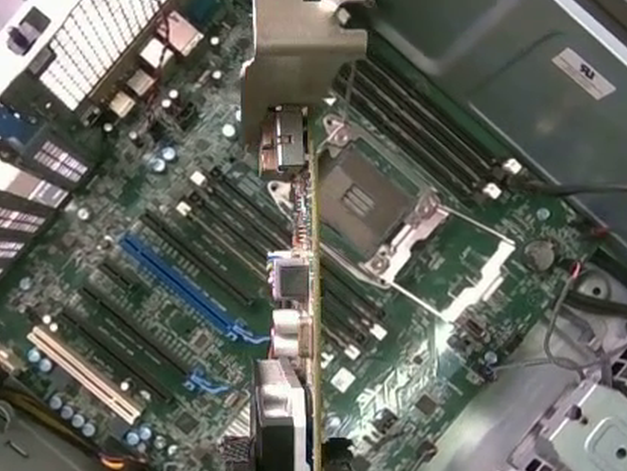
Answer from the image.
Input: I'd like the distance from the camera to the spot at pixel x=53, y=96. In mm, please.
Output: Around 303 millimeters.
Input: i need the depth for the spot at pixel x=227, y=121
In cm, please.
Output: Around 38.6 centimeters.
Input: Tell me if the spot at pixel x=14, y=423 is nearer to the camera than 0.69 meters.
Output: Yes.
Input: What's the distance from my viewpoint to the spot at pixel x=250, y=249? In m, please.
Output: Around 0.380 meters.
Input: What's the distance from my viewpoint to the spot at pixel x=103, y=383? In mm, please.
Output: Around 355 millimeters.
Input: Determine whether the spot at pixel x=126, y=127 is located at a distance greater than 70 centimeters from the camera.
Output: No.
